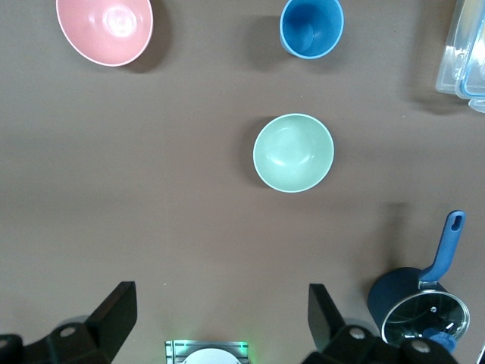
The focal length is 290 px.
| the green bowl at [293, 147] camera distance | 54 centimetres |
| the green bowl at [293, 147] L/R | right |
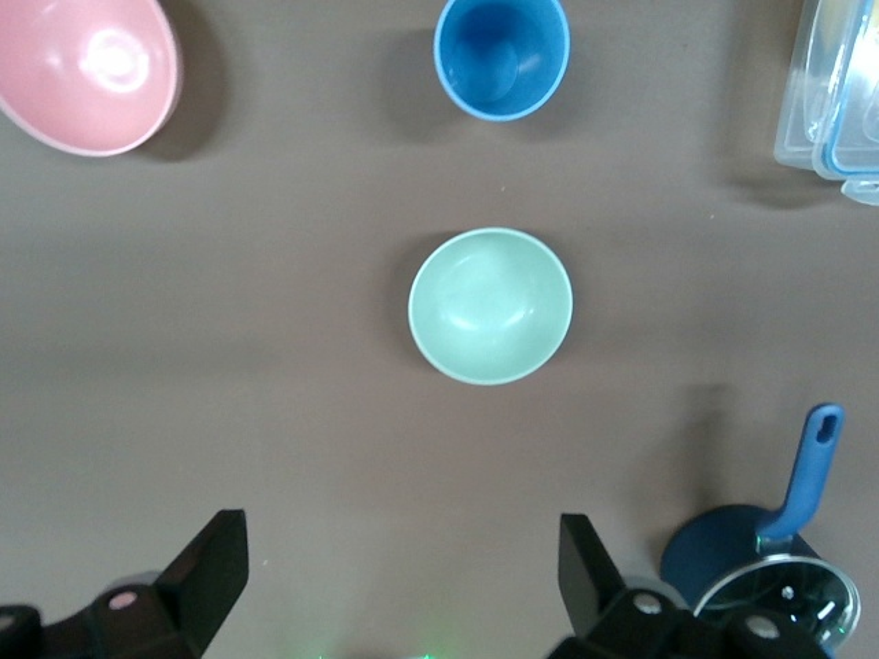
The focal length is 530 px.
| the green bowl at [489, 298] camera distance | 49 centimetres |
| the green bowl at [489, 298] L/R | right |
